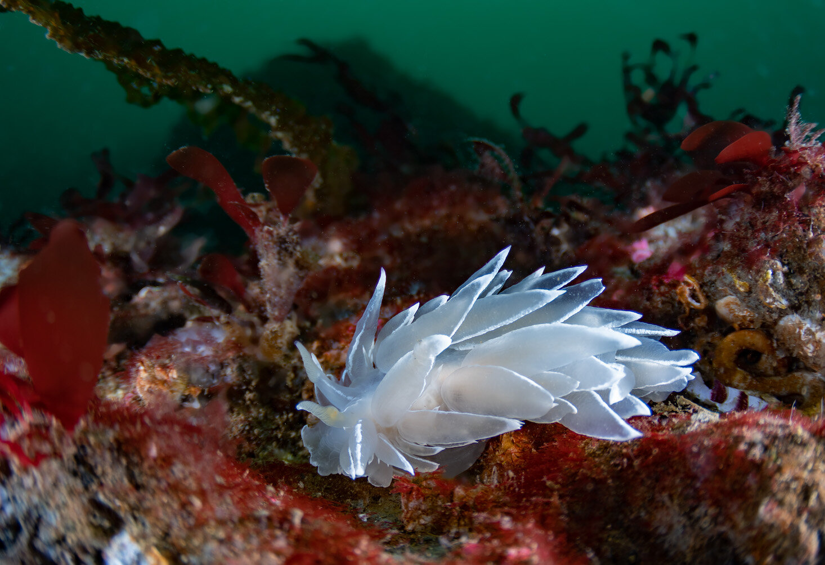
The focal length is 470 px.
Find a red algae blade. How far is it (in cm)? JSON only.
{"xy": [64, 323], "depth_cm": 8.8}
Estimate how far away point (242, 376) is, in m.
0.13
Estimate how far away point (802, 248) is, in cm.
12.2
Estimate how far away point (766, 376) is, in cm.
12.3
